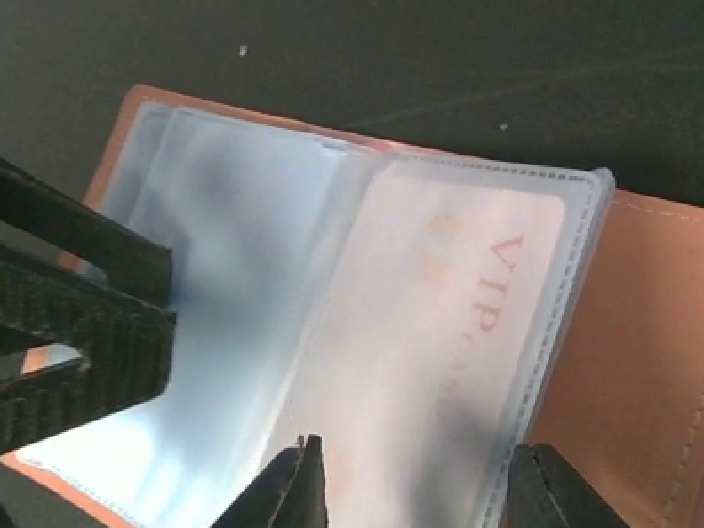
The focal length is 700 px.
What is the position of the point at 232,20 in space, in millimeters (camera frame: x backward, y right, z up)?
(-188, -32, 66)

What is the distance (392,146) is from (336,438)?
0.063 m

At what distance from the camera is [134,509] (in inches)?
6.40

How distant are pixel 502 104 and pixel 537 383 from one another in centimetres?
6.3

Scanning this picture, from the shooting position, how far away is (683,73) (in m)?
0.125

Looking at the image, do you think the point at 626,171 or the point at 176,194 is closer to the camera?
the point at 626,171

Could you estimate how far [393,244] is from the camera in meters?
0.133

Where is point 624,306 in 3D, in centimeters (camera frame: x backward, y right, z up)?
(-12.1, 4.9, -0.8)

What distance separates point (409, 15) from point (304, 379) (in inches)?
3.38

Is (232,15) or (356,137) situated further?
(232,15)

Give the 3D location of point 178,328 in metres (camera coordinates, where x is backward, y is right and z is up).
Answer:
(-0.165, -0.040, -0.015)

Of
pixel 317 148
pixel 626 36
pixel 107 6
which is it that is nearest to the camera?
pixel 626 36

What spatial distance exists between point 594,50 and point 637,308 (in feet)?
0.173

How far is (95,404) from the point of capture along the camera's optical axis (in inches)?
4.91

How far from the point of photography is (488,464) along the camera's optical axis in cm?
10.9

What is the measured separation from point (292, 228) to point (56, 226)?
0.051 m

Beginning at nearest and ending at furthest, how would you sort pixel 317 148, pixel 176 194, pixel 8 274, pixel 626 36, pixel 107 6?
pixel 8 274 < pixel 626 36 < pixel 317 148 < pixel 176 194 < pixel 107 6

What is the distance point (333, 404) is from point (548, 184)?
0.187 ft

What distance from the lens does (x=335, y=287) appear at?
0.141 m

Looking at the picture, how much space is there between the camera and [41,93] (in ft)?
0.733

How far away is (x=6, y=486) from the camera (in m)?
0.195

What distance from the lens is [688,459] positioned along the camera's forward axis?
11.0 centimetres

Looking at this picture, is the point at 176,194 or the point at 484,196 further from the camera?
the point at 176,194
